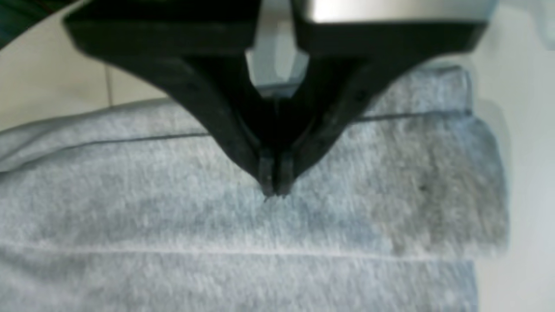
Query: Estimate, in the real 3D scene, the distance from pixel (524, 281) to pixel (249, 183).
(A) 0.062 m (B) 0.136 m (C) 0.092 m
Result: B
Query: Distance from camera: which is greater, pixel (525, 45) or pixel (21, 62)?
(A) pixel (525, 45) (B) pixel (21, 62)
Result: B
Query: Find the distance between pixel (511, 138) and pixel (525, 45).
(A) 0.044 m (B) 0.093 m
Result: A
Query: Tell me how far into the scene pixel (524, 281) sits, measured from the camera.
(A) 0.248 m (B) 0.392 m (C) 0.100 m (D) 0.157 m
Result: C
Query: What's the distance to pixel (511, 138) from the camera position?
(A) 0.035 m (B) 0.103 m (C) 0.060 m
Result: B
